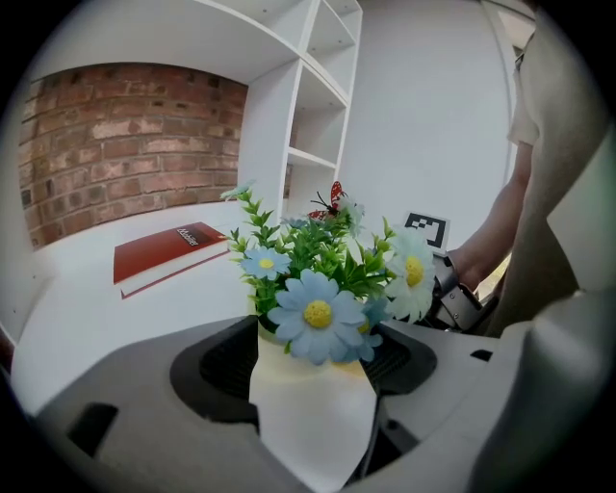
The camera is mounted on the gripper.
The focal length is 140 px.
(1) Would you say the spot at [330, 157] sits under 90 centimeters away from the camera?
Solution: yes
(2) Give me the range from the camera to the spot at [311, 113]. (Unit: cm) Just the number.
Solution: 49.3
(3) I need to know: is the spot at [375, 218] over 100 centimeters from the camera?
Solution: no
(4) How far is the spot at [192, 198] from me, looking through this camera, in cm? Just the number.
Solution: 42.0
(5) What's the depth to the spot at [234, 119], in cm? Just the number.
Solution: 40.9
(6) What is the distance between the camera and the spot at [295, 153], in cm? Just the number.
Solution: 33.7
